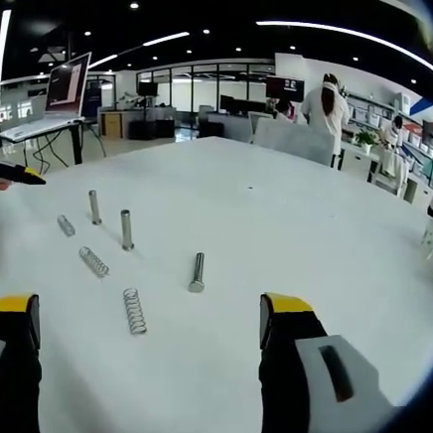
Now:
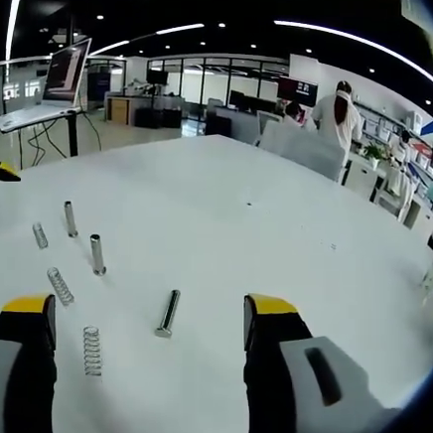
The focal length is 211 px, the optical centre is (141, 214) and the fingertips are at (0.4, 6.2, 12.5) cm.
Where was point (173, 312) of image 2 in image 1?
[201, 269]
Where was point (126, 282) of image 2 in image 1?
[154, 253]
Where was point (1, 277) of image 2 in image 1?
[33, 263]
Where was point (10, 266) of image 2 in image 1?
[41, 253]
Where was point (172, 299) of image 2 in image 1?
[198, 260]
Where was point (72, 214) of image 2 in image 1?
[96, 201]
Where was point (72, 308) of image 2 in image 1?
[107, 279]
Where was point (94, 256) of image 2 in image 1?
[124, 232]
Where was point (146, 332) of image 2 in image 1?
[179, 288]
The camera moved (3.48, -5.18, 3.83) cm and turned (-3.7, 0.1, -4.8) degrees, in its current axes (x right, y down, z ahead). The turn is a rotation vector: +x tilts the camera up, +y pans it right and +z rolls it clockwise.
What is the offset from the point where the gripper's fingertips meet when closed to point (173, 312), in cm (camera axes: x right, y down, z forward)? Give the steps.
In image 1: (201, 269)
Lens distortion: too large to triangulate
Depth ~ 22.7 cm
Right of the camera ~ 3.8 cm
Down from the camera ~ 11.5 cm
From the fingertips = (right, down, depth) - fingertips = (3.8, 11.5, 22.7) - (0.4, 6.2, 12.5) = (3.4, 5.3, 10.2) cm
Is that point where the fingertips would close? no
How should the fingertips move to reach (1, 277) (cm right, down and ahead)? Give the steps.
In image 1: (33, 263)
Lens distortion: too large to triangulate
Depth ~ 24.8 cm
Right of the camera ~ -20.3 cm
Down from the camera ~ 9.2 cm
From the fingertips = (right, down, depth) - fingertips = (-20.3, 9.2, 24.8) - (0.4, 6.2, 12.5) = (-20.7, 3.0, 12.3) cm
Is that point where the fingertips would close? no
